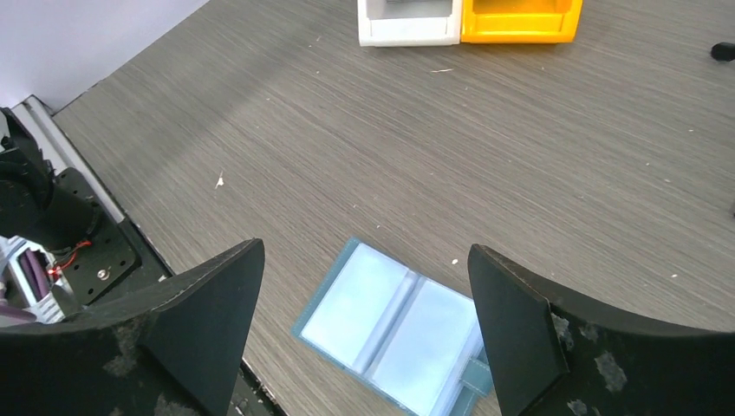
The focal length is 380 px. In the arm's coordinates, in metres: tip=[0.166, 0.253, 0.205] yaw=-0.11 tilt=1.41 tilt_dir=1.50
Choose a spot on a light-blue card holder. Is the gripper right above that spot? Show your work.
Light-blue card holder: at (389, 324)
Going straight down, the gripper lands at: (411, 339)
Gap right in the picture ≈ -0.018 m
Gap up in the picture ≈ 0.013 m
Picture right, in the arm's axes = (cos(yaw), sin(yaw)) = (cos(-0.11), sin(-0.11)) = (0.994, -0.110)
Picture up, in the arm's axes = (-sin(yaw), cos(yaw)) = (0.110, 0.994)
Move = gap right · picture right + gap up · picture up = -0.018 · (0.994, -0.110) + 0.013 · (0.110, 0.994) = (-0.016, 0.015) m
Goal = tip + move = (0.166, 0.253) + (-0.016, 0.015) = (0.150, 0.268) m
Length of the move = √((-0.016)² + 0.015²) = 0.022 m
Lined up (within 0.02 m)? 0.022 ≥ 0.02, so no
